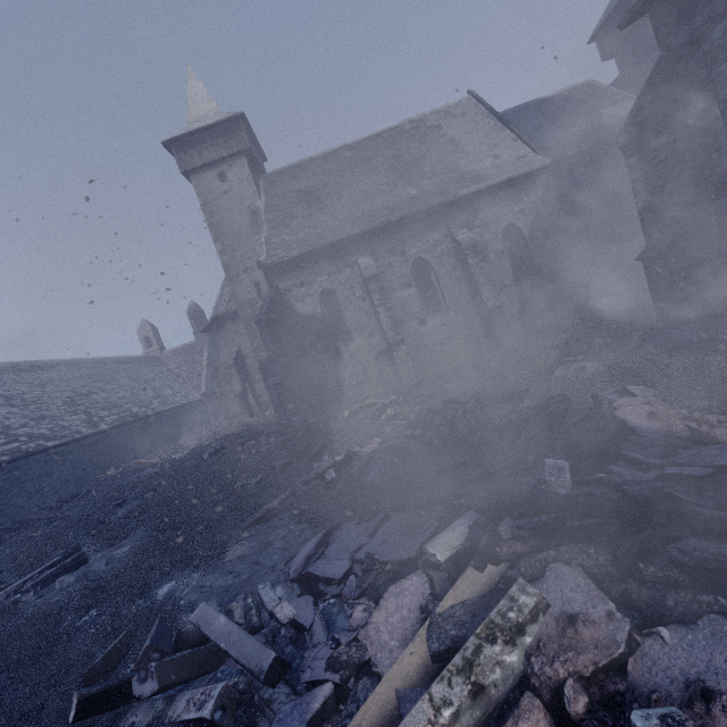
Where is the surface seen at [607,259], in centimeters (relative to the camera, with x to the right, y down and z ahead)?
(1118, -477, 1667)

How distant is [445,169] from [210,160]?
1179 centimetres

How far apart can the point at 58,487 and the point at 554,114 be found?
3010cm

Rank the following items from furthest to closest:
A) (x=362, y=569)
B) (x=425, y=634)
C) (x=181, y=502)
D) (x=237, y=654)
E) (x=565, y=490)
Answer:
(x=181, y=502)
(x=362, y=569)
(x=565, y=490)
(x=237, y=654)
(x=425, y=634)

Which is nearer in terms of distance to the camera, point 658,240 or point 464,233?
point 658,240

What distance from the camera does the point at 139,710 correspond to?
2807mm

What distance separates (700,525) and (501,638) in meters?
1.36

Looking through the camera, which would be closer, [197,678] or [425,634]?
[425,634]

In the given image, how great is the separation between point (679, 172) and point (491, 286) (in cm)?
735

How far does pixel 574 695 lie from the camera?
1.73 meters

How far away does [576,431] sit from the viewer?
4008mm

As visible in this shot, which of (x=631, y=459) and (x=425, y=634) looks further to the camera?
(x=631, y=459)

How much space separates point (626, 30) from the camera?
19.9 metres

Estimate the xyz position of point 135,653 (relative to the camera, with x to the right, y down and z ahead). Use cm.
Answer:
(-235, 299, 375)

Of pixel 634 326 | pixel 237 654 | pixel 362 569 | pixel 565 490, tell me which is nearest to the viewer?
pixel 237 654

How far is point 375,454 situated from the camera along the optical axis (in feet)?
21.2

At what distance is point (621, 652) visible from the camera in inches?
69.0

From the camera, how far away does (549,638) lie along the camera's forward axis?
78.3 inches

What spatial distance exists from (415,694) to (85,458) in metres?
22.5

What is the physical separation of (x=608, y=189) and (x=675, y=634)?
19.7 metres

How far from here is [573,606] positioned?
2027 millimetres

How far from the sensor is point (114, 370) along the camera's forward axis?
30.0 metres

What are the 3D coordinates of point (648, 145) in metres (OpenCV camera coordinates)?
(6.47, -4.95, 8.27)
